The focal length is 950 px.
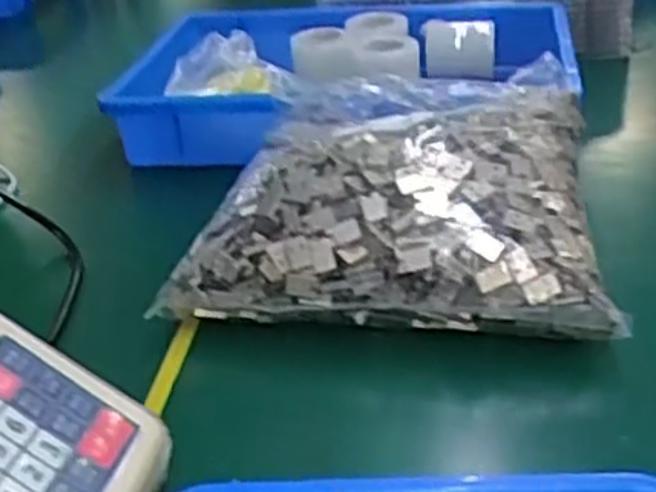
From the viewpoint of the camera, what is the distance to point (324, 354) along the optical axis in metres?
0.54

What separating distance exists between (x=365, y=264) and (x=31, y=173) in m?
0.57

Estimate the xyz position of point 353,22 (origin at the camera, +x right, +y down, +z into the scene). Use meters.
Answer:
(0.023, -0.200, 0.851)

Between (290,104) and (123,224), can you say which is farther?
(123,224)

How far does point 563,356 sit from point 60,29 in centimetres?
94.5

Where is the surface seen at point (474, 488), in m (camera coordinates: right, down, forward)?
(0.060, 0.100, 0.391)

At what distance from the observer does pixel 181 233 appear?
0.89 m

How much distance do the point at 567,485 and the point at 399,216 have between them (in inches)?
7.22

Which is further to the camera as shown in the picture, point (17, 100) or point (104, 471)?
point (17, 100)

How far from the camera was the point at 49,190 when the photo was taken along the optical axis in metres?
0.96

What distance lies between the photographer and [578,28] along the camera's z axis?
2.964 ft

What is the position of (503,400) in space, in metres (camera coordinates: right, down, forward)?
(0.096, 0.085, 0.522)

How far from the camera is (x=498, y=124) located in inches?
23.02

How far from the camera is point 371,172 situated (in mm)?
542

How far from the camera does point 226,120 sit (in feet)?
2.31

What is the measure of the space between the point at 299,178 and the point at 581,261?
0.548ft

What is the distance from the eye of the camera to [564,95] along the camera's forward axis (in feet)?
2.19

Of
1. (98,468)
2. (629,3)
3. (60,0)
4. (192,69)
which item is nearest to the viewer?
(98,468)

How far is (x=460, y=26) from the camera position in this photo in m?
0.86

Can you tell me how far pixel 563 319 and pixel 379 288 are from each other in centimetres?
9.8

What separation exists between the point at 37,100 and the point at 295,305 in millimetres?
643

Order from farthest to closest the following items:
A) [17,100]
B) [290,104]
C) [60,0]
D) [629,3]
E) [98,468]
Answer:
[60,0] → [17,100] → [629,3] → [290,104] → [98,468]

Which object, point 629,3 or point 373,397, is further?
point 629,3
